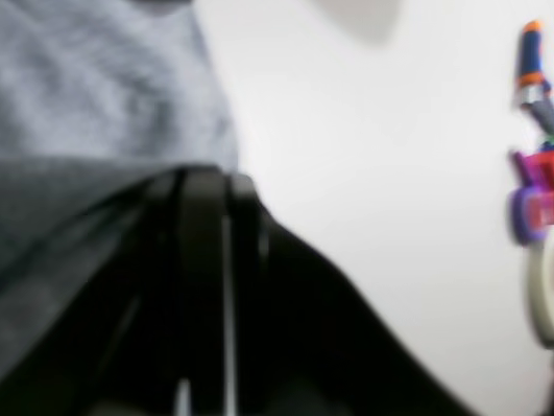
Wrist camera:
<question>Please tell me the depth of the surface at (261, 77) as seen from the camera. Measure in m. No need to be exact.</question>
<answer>0.31 m.</answer>
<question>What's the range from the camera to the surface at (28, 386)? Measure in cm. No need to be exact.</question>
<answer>6 cm.</answer>
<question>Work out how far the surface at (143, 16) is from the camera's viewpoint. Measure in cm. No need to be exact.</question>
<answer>26 cm.</answer>
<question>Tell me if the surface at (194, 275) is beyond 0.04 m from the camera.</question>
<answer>Yes.</answer>
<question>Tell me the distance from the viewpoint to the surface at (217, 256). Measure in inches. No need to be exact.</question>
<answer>4 in.</answer>
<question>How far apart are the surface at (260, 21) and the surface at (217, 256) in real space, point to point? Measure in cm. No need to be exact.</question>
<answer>24 cm.</answer>
